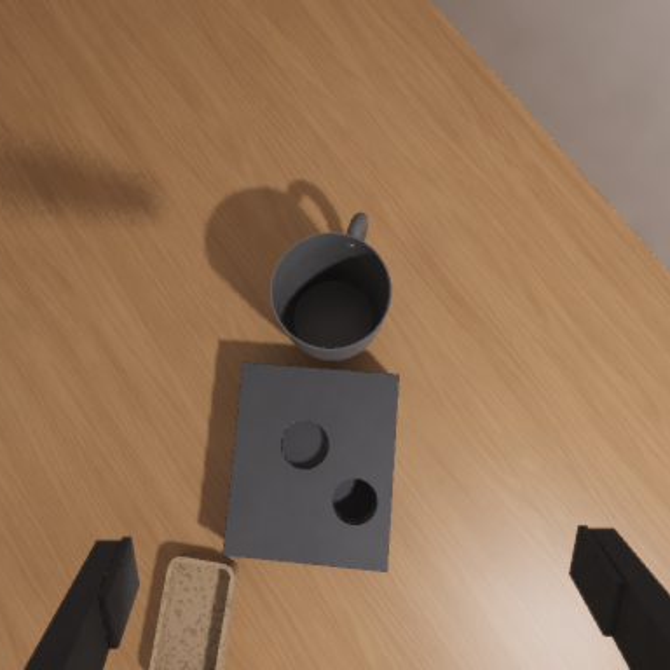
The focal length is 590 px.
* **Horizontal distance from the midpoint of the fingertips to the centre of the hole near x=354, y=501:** 0.014 metres
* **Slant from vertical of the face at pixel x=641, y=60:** 0 deg
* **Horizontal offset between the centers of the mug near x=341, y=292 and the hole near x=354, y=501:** 0.131 metres
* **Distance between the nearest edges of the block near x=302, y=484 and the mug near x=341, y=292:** 0.006 metres
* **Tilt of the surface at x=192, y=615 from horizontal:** 0 deg
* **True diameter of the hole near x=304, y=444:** 0.033 metres
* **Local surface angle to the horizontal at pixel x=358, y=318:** 0 deg
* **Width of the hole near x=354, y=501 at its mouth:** 0.030 metres
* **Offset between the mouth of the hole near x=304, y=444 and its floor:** 0.009 metres
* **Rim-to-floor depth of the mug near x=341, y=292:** 0.090 metres
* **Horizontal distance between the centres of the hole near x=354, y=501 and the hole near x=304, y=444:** 0.050 metres
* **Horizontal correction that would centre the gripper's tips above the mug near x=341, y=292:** 0.118 metres
